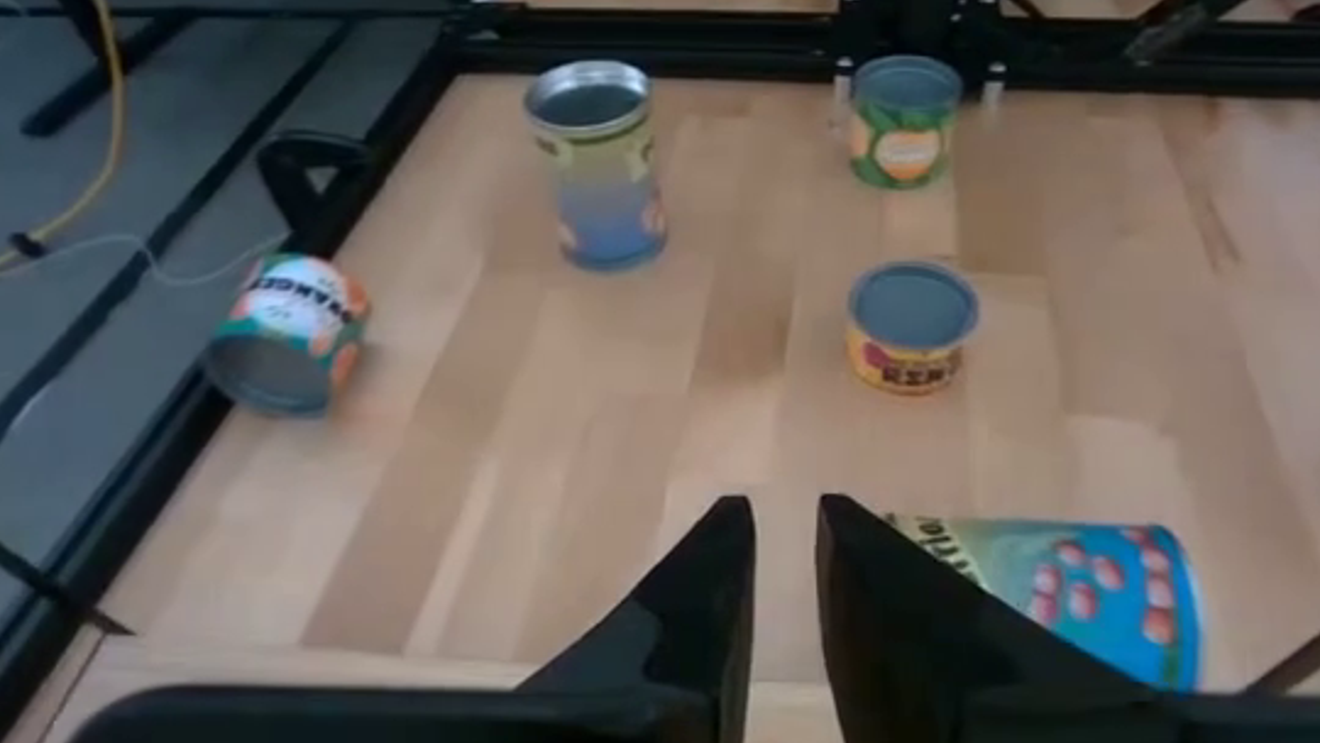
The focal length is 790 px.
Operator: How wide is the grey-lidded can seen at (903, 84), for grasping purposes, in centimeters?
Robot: 6.1
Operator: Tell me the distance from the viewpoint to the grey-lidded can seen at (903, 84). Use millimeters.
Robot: 494
